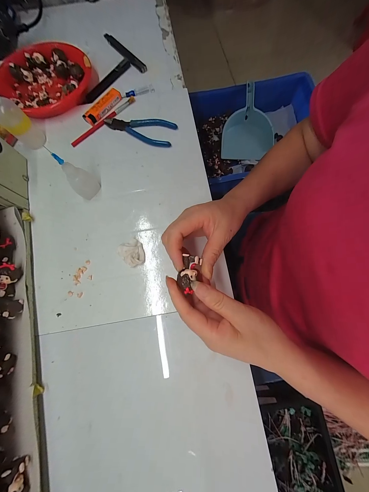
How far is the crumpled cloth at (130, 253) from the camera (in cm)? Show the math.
Edges: (127, 242), (139, 266)
Physical span across the line of sight ~ 4.1 cm
Span in the image = sqrt((139 - 127)**2 + (266 - 242)**2) = 27 px
Focal length ~ 190 px
Distance = focal length * physical span / span in the image = 190 * 4.1 / 27 = 28.9 cm
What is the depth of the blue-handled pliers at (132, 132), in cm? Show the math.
Edges: (105, 124), (169, 142)
Physical span across the line of sight ~ 11.7 cm
Span in the image = sqrt((169 - 105)**2 + (142 - 124)**2) = 66 px
Distance = focal length * physical span / span in the image = 190 * 11.7 / 66 = 33.7 cm
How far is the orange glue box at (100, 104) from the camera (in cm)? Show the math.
Edges: (118, 90), (87, 122)
Physical span across the line of sight ~ 8.1 cm
Span in the image = sqrt((118 - 87)**2 + (122 - 90)**2) = 45 px
Distance = focal length * physical span / span in the image = 190 * 8.1 / 45 = 34.2 cm
